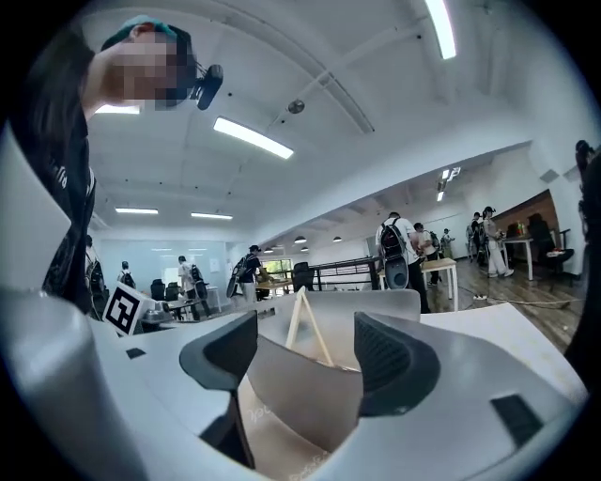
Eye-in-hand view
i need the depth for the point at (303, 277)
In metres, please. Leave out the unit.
2.82
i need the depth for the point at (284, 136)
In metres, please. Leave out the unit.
2.80
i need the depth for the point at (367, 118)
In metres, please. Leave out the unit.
2.14
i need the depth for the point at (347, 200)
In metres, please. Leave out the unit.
3.08
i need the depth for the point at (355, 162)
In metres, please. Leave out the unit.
2.87
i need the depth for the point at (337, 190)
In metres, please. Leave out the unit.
3.27
